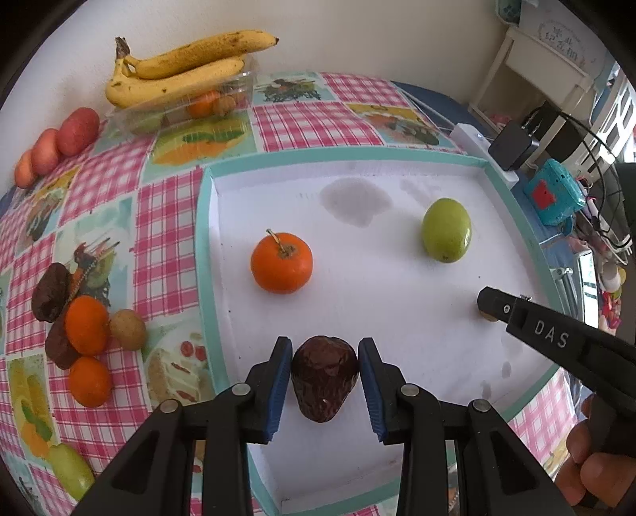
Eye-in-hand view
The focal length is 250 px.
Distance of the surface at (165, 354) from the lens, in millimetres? approx. 126 mm
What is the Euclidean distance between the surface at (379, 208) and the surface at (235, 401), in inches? approx. 6.6 in
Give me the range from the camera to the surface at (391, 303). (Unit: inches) approx. 6.1 in
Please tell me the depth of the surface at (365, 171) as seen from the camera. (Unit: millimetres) approx. 194 mm
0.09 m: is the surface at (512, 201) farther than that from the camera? yes
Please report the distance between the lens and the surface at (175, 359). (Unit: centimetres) approx. 12.6 cm
